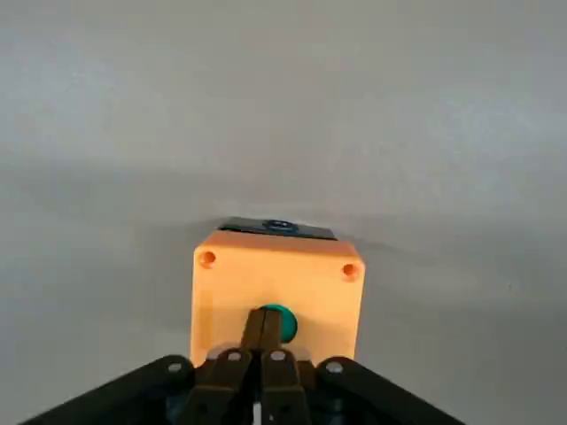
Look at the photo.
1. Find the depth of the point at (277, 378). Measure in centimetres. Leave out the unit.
10
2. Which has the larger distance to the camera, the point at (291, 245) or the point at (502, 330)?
point at (502, 330)
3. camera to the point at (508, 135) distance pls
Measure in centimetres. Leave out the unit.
22
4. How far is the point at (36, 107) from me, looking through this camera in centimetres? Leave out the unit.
22
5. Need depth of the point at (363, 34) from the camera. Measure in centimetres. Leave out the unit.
21
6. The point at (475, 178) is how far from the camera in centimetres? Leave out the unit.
22
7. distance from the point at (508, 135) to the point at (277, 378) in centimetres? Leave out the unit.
21
